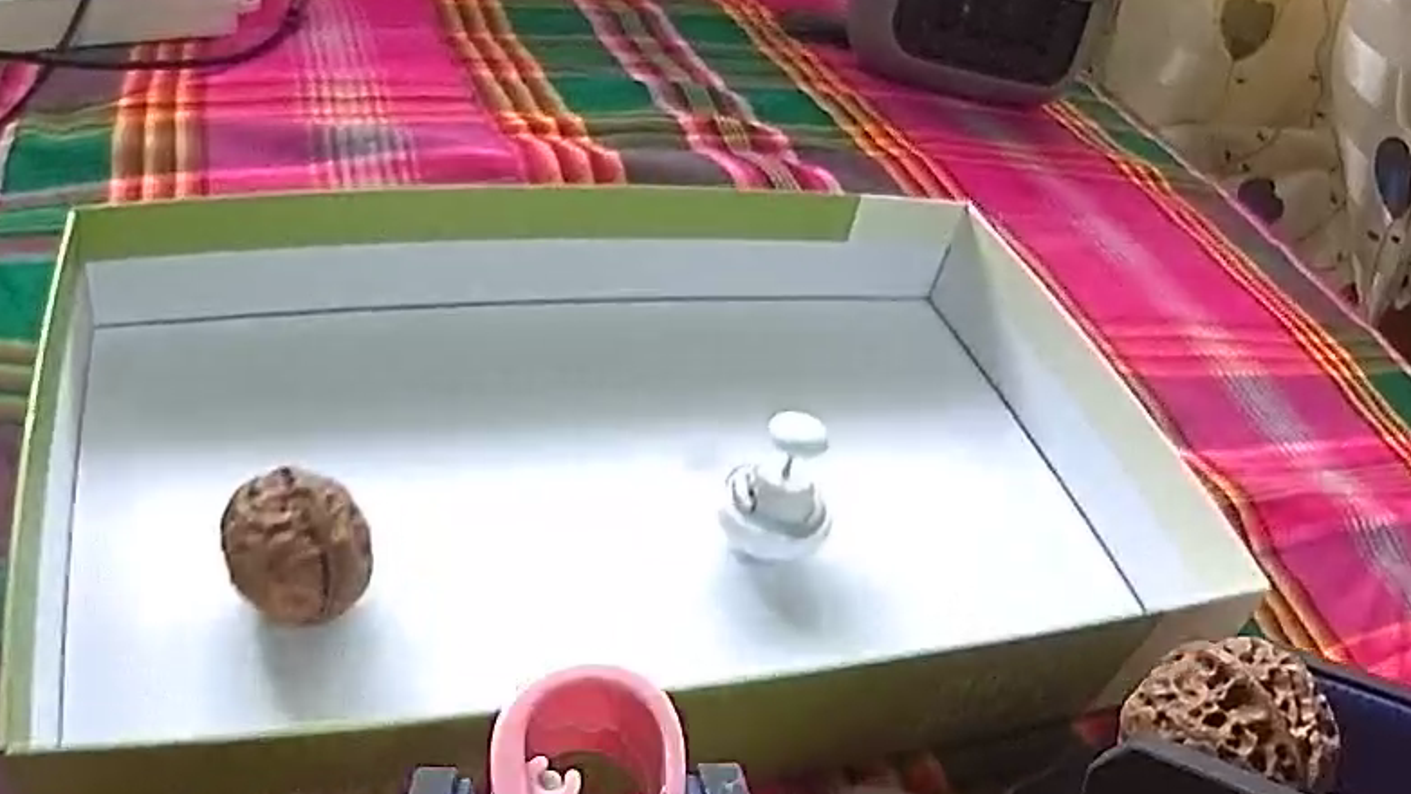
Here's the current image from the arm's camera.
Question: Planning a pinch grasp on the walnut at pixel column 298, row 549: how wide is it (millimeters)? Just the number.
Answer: 27

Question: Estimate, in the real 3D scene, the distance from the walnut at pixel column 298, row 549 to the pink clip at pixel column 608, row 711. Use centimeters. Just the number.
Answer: 8.6

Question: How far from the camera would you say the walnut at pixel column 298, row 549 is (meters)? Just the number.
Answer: 0.189

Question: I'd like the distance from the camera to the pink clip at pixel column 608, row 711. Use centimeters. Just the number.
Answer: 12.3

